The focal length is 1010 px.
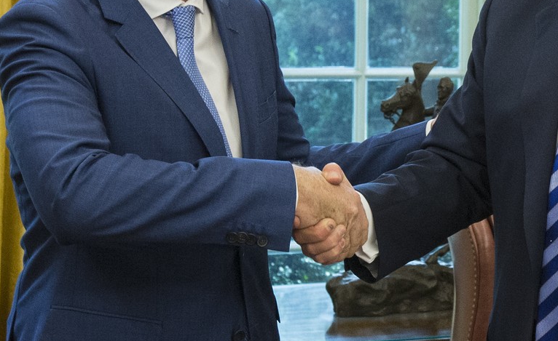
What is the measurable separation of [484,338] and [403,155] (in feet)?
1.97

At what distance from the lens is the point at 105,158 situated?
152 cm

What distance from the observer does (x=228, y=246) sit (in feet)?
5.60

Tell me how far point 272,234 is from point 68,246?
1.16ft

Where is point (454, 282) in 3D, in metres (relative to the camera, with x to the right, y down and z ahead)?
(0.45, 0.29, 2.60)

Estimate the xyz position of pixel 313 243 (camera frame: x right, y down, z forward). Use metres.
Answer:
(0.06, 0.13, 1.76)

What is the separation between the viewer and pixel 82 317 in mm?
1639

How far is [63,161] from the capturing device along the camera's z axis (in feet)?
4.96

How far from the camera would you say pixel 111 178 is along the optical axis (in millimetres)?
1500

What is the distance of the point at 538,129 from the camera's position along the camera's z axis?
5.21 feet

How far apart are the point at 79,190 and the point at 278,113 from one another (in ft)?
2.03

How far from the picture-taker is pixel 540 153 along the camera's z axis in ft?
5.16

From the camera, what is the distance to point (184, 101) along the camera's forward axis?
1.65 metres

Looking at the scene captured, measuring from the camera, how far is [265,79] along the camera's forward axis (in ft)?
6.15

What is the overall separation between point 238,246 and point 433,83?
5.94 ft

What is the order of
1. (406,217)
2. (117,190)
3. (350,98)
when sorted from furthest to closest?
(350,98)
(406,217)
(117,190)

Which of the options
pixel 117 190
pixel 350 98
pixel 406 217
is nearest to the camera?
pixel 117 190

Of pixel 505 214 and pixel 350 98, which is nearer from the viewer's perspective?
pixel 505 214

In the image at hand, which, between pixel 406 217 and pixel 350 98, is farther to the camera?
pixel 350 98

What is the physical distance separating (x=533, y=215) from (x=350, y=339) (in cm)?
133

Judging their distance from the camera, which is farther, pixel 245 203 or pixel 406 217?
pixel 406 217

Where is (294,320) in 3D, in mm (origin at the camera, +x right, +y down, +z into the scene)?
(47, 438, 2974)

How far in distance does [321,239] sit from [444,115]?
1.28 ft
